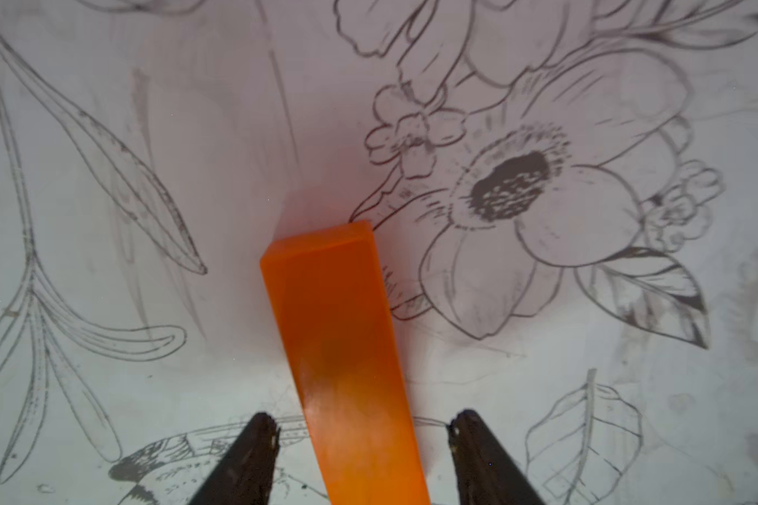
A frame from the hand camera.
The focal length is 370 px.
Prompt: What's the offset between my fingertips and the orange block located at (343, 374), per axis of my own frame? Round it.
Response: It needs 0.01 m left, 0.01 m up and 0.01 m forward.

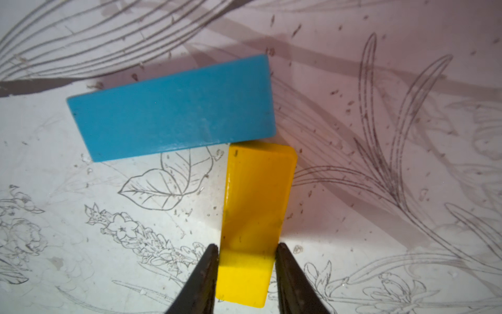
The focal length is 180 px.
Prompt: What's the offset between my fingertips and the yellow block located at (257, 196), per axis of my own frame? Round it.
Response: It needs 0.00 m right, 0.03 m up and 0.00 m forward.

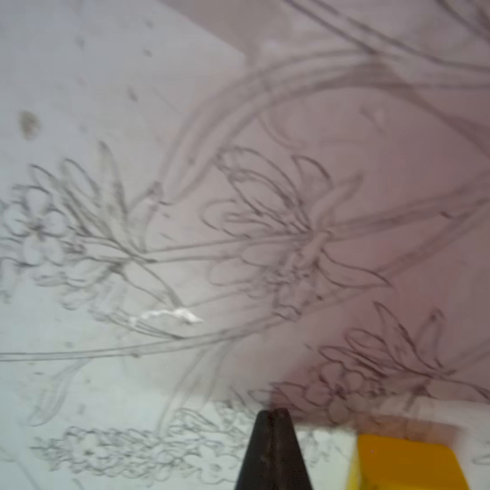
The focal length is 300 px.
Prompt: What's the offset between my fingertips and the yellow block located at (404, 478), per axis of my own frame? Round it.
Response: It needs 0.04 m right, 0.01 m down and 0.01 m back.

